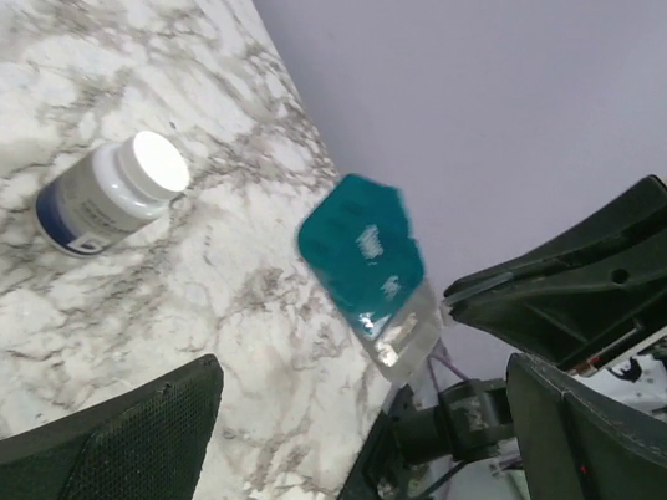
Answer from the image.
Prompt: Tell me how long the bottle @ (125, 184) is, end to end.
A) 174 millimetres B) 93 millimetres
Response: B

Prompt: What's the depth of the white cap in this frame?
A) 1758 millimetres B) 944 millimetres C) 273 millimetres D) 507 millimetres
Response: C

